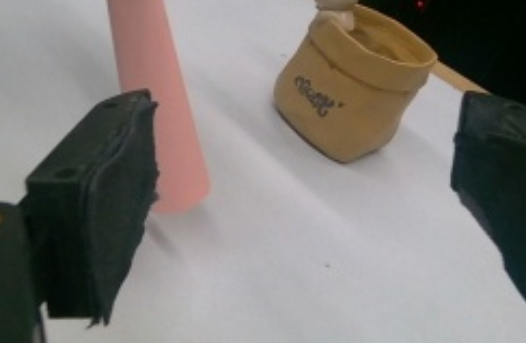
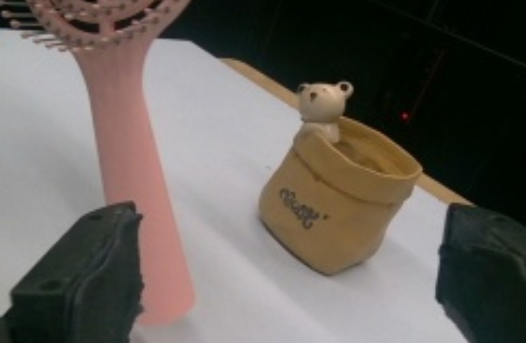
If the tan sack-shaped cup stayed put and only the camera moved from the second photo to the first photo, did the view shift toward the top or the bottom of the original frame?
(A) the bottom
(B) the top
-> A
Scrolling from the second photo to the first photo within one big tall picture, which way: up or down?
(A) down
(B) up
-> A
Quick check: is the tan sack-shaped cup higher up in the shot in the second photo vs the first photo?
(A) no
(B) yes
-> A
